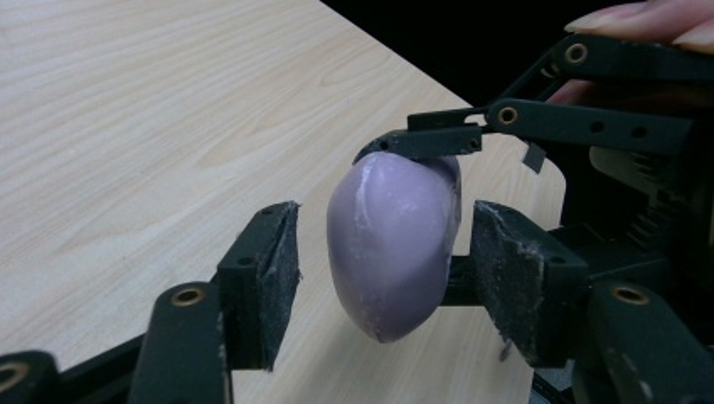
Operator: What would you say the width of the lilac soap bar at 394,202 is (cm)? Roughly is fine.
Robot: Close to 3 cm.
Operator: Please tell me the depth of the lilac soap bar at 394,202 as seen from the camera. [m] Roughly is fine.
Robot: The lilac soap bar at 394,202 sits about 0.09 m away.
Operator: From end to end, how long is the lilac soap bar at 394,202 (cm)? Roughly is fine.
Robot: 5 cm end to end.
